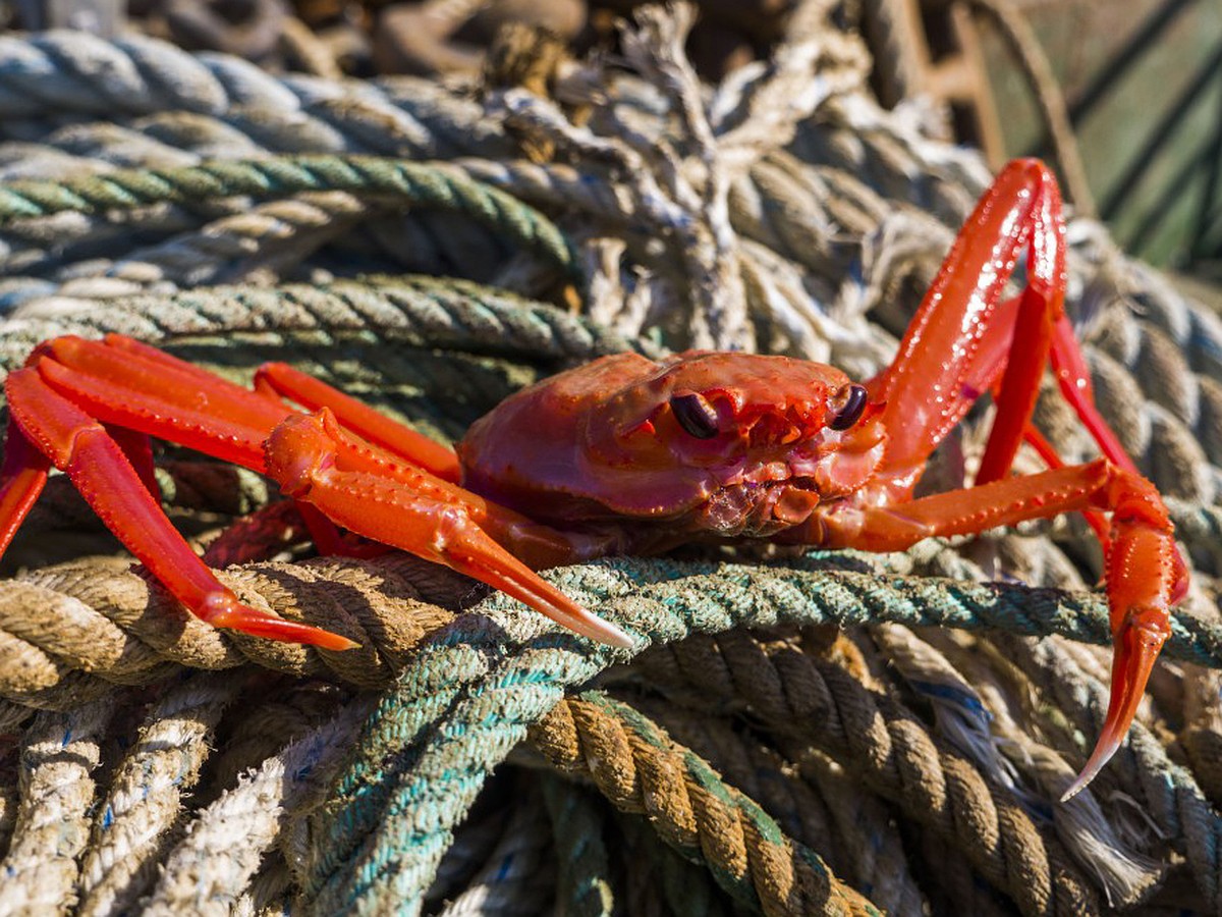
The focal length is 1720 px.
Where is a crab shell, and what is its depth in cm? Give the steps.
Position in the image: (662, 457)
Edges: (460, 450), (882, 435)
Size in the image = sqrt((882 - 460)**2 + (450 - 435)**2) = 422 px
True size ~ 10.0 cm
Distance = focal length * true size / size in the image = 1720 * 10.0 / 422 = 40.8 cm
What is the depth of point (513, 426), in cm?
42.5
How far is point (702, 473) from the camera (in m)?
0.40
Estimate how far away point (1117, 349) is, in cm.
55.7
